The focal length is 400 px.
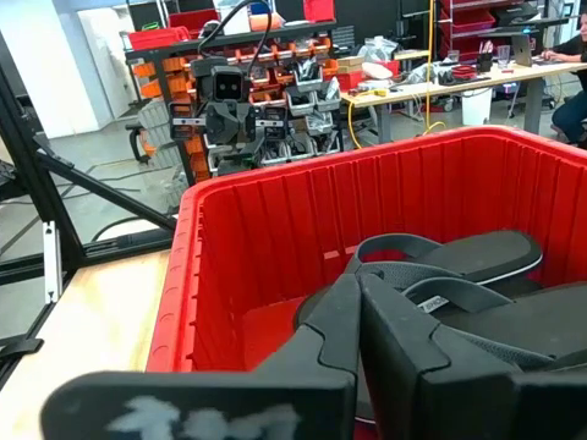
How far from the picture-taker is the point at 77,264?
79.2 cm

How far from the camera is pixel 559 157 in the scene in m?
0.417

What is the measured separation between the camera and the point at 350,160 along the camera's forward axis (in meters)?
0.519

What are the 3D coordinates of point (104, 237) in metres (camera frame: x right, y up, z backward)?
(-0.409, -0.039, -0.879)

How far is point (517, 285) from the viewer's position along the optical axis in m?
0.410

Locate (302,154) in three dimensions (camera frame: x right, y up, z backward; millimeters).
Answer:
(63, 413, -2497)

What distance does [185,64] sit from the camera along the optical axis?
99.94 inches

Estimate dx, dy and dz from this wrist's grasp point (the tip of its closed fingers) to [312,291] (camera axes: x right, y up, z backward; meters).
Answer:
(0.012, -0.087, -0.479)

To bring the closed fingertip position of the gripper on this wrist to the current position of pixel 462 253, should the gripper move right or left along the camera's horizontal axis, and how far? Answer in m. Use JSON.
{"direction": "right", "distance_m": 0.176}

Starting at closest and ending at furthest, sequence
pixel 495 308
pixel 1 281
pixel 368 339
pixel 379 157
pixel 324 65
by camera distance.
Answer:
pixel 368 339
pixel 495 308
pixel 379 157
pixel 1 281
pixel 324 65

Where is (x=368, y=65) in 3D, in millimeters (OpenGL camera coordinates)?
(535, 1092, -2759)

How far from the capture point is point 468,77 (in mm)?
2573

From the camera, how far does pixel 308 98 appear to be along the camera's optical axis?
2.327m

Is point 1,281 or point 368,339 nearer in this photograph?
point 368,339

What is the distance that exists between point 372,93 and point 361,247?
2.176 m

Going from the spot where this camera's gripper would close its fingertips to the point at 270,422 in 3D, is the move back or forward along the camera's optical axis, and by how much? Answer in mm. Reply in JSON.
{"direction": "back", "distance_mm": 73}

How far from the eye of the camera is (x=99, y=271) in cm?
77.5

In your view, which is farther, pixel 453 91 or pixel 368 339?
pixel 453 91

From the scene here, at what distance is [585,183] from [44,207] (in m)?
0.829

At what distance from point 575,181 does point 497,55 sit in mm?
3098

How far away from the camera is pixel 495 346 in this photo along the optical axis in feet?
0.932

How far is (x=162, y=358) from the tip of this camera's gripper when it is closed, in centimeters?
15.9

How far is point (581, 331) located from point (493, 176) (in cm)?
28.0

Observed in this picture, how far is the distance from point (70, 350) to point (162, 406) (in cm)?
64.0

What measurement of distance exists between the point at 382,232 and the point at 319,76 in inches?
75.14

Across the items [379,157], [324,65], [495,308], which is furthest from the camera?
[324,65]

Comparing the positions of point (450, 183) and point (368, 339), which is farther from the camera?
point (450, 183)
